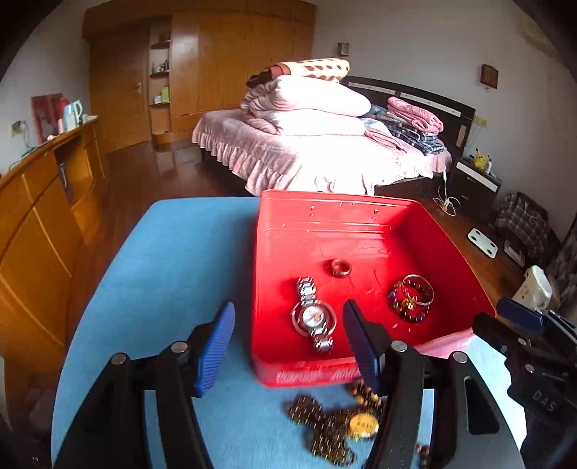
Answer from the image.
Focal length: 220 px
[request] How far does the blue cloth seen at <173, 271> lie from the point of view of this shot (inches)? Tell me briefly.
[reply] It's about 9.9 inches away.
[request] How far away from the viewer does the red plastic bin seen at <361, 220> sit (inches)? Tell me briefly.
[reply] 12.9 inches, roughly.
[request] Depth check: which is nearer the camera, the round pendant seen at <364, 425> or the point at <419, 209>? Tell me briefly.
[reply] Closer: the round pendant seen at <364, 425>
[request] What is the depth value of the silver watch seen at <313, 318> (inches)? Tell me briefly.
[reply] Somewhere near 8.3 inches.
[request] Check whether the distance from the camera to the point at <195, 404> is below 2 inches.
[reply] No
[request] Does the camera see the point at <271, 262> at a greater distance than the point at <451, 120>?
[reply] No
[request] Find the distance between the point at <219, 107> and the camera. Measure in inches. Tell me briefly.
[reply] It's 103.3 inches away.
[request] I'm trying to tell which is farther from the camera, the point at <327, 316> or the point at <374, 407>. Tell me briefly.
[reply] It's the point at <327, 316>.
